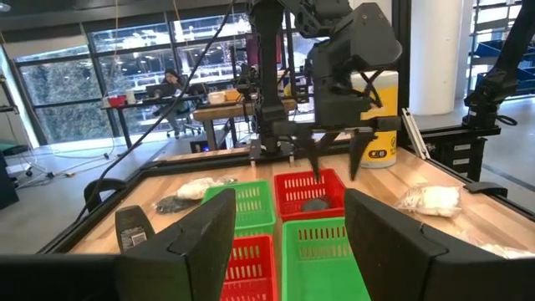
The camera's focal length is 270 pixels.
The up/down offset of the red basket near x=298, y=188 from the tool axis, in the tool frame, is 19 centimeters down.
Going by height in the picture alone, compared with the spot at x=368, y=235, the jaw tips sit higher.
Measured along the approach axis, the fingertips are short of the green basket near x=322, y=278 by 16 centimeters.
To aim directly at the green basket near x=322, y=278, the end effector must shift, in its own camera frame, down.
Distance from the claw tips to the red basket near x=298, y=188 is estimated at 42 centimeters.
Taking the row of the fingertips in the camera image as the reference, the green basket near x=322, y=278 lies below it.
